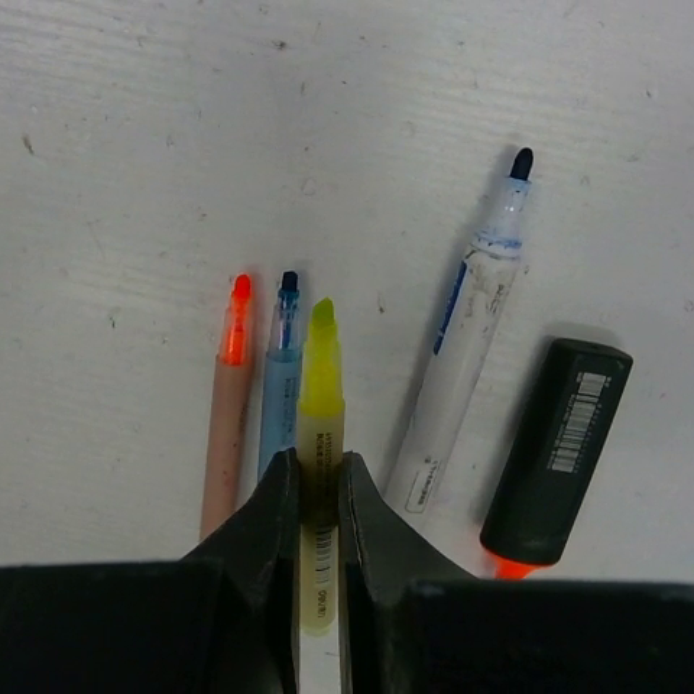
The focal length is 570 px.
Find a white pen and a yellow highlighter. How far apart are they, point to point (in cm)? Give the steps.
White pen: at (490, 263), depth ≈ 14.9 cm
Yellow highlighter: at (320, 418), depth ≈ 12.0 cm
Gap across the image ≈ 5.8 cm
Depth gap = 14.9 − 12.0 = 2.9 cm
Distance = √(gap across the image² + depth gap²) = √(5.8² + 2.9²) = 6.5 cm
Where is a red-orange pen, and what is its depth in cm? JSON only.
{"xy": [233, 360], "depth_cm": 16.8}
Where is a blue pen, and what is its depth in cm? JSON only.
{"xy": [285, 354], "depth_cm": 16.8}
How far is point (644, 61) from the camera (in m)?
0.14
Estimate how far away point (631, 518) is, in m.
0.20
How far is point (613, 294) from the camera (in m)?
0.16
